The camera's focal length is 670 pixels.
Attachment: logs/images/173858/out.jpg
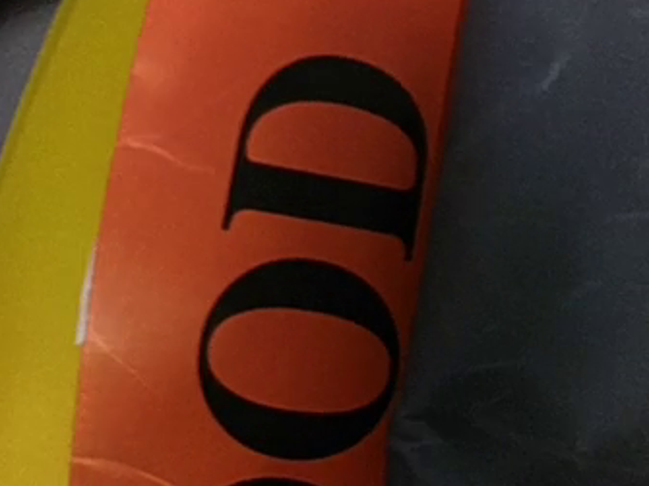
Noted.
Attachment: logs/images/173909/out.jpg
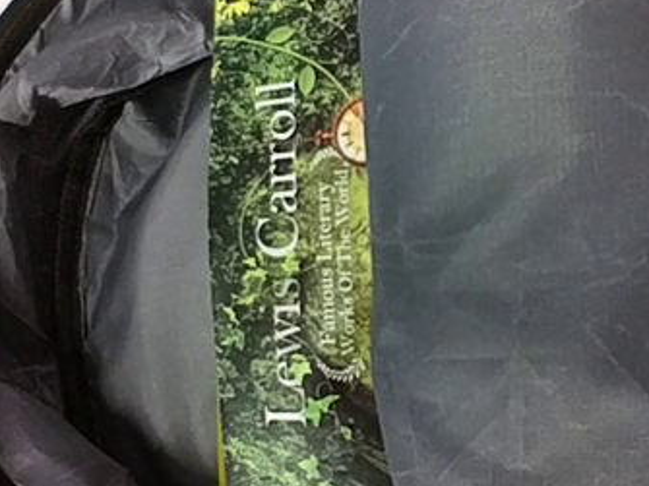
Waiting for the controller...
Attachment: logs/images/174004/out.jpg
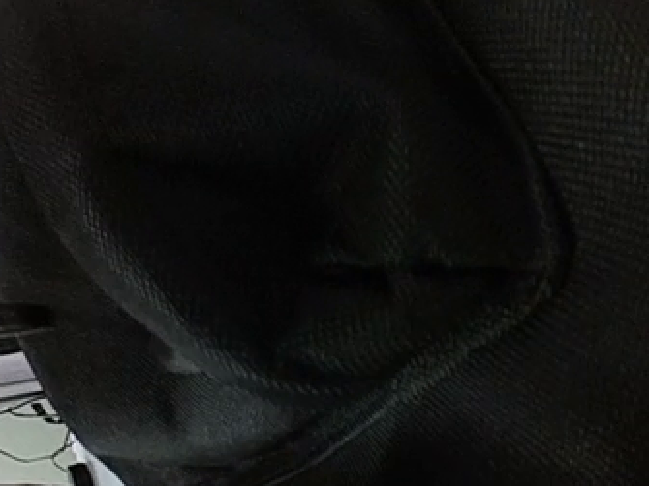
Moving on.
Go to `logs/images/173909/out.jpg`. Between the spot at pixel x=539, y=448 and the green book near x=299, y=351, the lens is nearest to the spot at pixel x=539, y=448.
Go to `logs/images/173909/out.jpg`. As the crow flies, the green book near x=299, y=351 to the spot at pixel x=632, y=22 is 102 mm.
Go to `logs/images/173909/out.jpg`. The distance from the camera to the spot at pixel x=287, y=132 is 161 mm.
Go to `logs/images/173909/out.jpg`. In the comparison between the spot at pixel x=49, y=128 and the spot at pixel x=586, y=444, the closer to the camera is the spot at pixel x=586, y=444.
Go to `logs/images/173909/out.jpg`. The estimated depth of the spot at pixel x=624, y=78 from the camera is 102 mm.
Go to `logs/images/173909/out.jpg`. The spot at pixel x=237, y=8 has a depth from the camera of 168 mm.
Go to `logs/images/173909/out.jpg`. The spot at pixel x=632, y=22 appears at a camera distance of 101 mm.
